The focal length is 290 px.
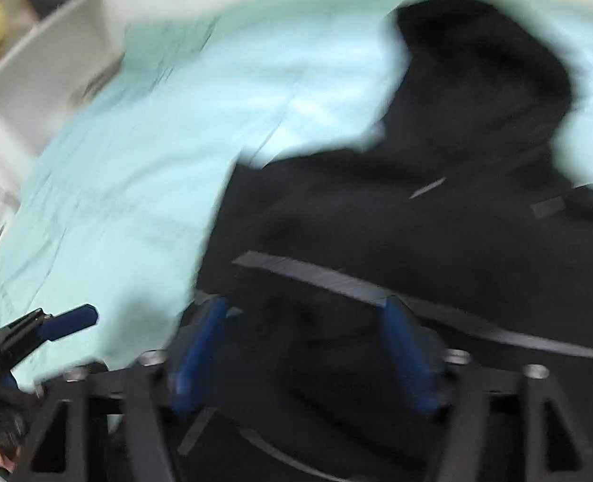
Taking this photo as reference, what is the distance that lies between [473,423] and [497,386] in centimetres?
1.9

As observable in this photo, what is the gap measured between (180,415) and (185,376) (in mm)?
12

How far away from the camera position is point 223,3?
63.0 cm

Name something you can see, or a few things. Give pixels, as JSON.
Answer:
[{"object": "jacket", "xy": [450, 240]}, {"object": "white shelf", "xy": [24, 18]}]

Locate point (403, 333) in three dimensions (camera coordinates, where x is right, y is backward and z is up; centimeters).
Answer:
(3.6, -9.0, -3.2)

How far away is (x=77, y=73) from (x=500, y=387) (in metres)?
1.31

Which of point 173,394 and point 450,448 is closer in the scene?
point 450,448

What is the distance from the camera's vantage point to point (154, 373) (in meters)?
0.07

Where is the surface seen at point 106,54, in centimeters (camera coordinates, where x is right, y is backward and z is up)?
(-76.9, -79.4, 72.3)

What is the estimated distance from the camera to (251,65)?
457 mm

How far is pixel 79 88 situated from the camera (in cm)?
74.6

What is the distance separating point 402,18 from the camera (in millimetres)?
271

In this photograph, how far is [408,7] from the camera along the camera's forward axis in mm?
266

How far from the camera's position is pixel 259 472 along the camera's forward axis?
0.15 m

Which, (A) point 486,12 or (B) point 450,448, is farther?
(A) point 486,12

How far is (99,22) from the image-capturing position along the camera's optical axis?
699 millimetres

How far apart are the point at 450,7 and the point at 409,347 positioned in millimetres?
401

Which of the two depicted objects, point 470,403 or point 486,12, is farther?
point 486,12
